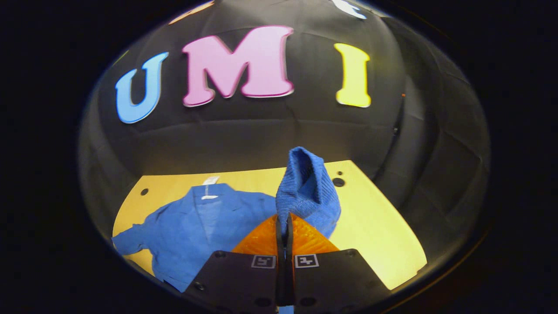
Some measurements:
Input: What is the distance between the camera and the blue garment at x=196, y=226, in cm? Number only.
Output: 28.6
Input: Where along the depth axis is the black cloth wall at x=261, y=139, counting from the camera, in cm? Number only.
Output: 50.2
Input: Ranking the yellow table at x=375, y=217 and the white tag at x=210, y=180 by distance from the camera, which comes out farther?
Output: white tag
